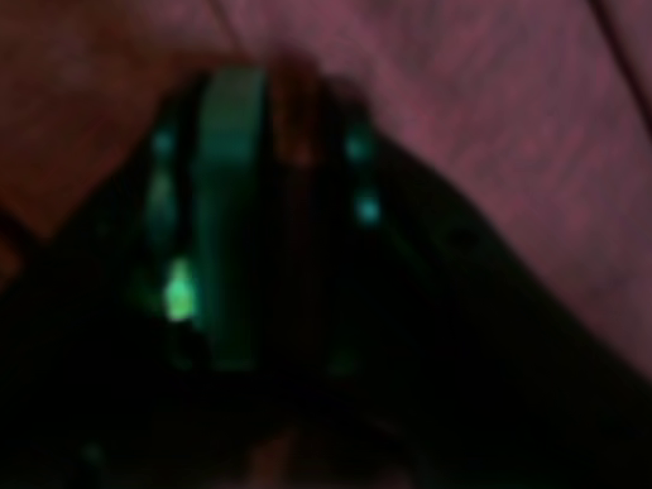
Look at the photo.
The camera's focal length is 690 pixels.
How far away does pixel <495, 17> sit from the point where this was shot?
4.5 inches.

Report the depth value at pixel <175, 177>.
3.4 inches.

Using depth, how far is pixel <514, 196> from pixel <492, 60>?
0.9 inches.

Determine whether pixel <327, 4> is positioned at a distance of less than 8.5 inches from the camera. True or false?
True.

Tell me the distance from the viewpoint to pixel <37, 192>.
3.9 inches.

